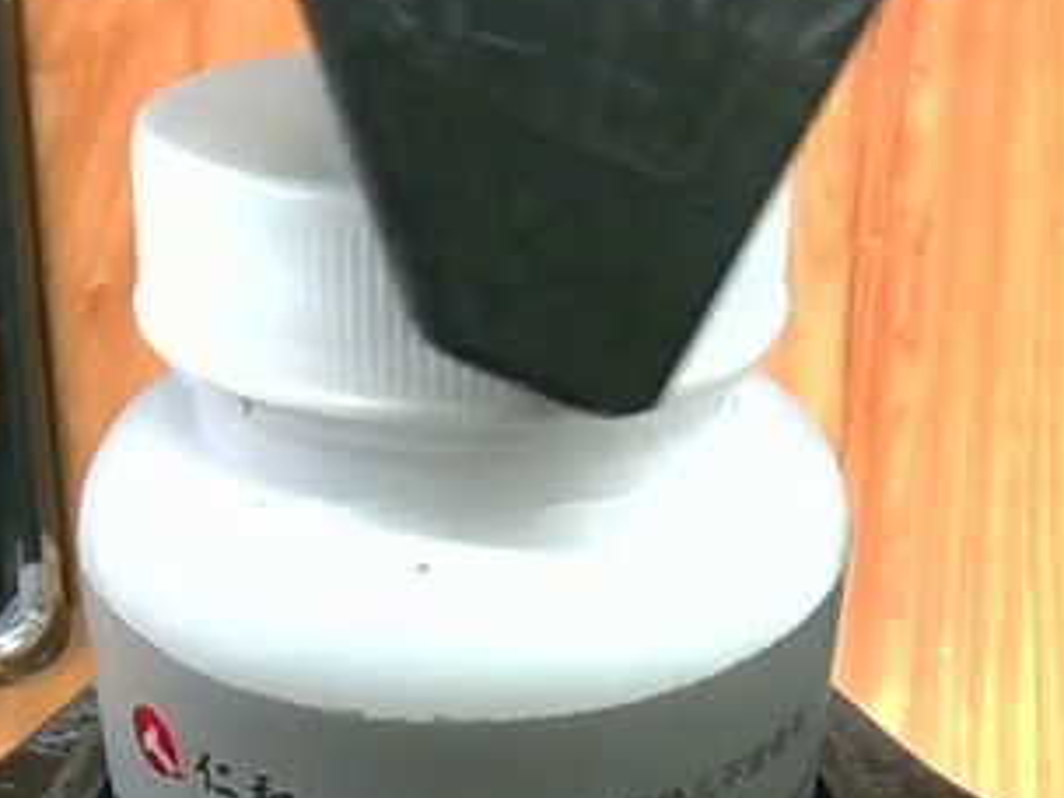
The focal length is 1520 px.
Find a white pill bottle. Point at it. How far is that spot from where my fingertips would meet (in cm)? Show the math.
Where the fingertips would meet: pixel (475, 672), depth ≈ 14.9 cm
White pill bottle: pixel (467, 600), depth ≈ 7.9 cm
Forward = object depth − fingertip depth = 7.9 − 14.9 = -7.0 cm
Right of the fingertips ≈ 0.0 cm
Down from the fingertips ≈ -1.2 cm
Distance = √(forward² + right² + down²) = √((-7.0)² + 0.0² + (-1.2)²) = 7.1 cm
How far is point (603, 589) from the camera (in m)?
0.08
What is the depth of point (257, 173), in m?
0.08
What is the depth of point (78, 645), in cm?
36.1
